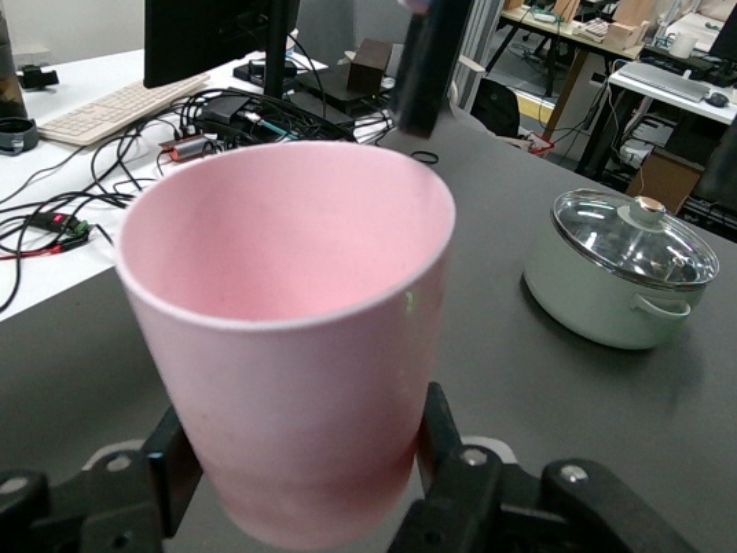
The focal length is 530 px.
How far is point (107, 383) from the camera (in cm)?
59.3
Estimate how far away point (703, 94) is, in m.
1.983
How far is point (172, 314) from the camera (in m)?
0.087
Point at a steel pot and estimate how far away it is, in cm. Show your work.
Position in the image: (619, 268)
Endpoints: (583, 334), (655, 201)
Size in the image = sqrt((655 - 583)^2 + (334 - 201)^2) = 151 px
Real size: about 21.3 cm
Depth = focal length * real size / size in the image = 530 * 21.3 / 151 = 74.8 cm
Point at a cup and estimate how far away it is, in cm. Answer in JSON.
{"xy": [279, 266], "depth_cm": 15.5}
